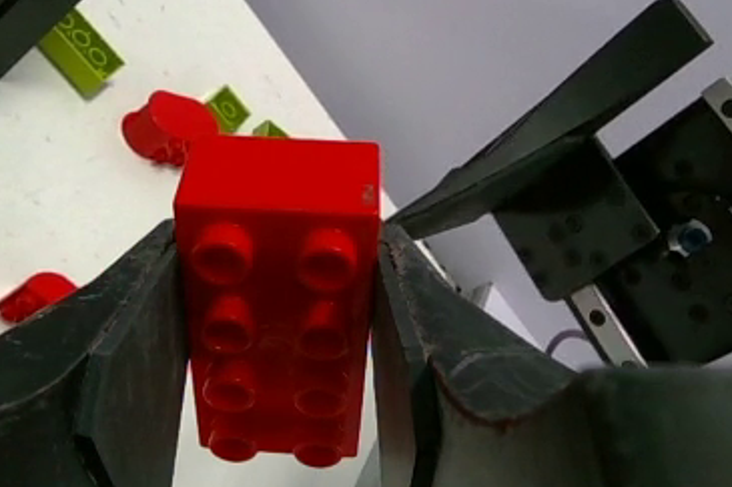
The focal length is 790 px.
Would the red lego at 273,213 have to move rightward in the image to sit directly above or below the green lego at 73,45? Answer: no
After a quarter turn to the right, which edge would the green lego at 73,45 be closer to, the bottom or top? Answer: top
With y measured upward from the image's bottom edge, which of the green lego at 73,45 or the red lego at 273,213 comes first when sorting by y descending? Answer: the green lego
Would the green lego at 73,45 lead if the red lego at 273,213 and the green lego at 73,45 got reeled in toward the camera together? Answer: no
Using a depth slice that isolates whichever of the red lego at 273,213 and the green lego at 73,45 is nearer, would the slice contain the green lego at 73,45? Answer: no
